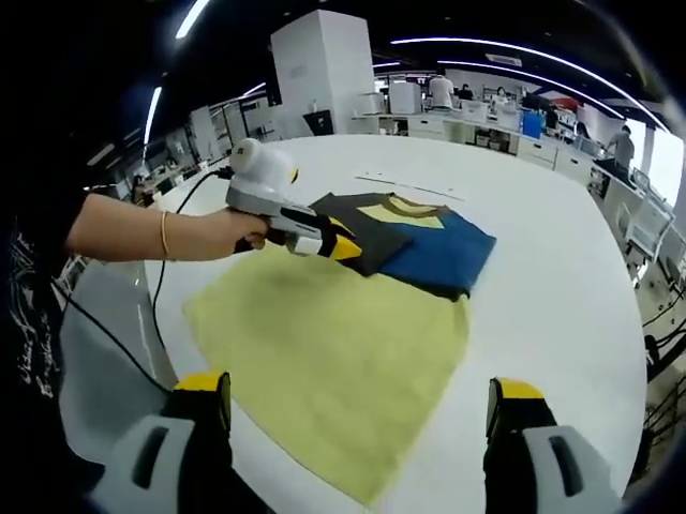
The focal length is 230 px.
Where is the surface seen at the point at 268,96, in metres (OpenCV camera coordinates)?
(-1.374, -2.808, 2.575)

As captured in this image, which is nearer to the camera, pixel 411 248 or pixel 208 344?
pixel 208 344

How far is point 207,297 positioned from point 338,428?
0.28m

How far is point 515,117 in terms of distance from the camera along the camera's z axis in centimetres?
136.2

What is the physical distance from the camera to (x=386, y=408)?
0.563 ft

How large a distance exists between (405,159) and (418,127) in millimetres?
1785

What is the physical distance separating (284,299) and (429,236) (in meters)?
0.23

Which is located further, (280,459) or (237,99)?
(237,99)

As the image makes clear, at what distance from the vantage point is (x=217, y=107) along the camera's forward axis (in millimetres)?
4079

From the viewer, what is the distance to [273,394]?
19.0 cm

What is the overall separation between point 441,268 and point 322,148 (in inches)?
36.70

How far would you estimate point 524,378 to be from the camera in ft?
0.53

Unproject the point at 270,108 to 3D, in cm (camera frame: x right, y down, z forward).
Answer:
(-135.3, -264.7, 272.7)

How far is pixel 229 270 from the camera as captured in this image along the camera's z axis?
1.130 ft

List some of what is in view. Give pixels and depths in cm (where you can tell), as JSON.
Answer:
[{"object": "pale yellow-green rectangular cloth template", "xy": [332, 359], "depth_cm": 21.5}, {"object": "round white table", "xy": [558, 268]}, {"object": "brown collar", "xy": [431, 218], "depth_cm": 37.0}]

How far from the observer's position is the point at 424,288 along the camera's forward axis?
0.27 metres

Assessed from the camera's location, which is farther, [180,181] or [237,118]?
[237,118]

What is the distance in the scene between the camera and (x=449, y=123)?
1888mm
